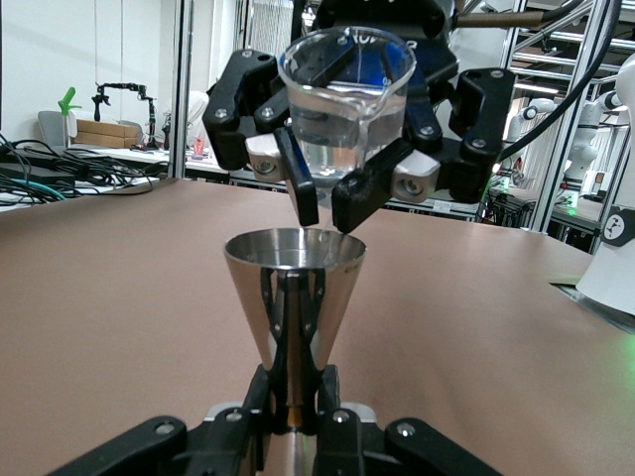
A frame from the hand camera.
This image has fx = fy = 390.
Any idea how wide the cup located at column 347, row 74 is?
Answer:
50 millimeters
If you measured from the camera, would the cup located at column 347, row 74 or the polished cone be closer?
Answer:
The polished cone
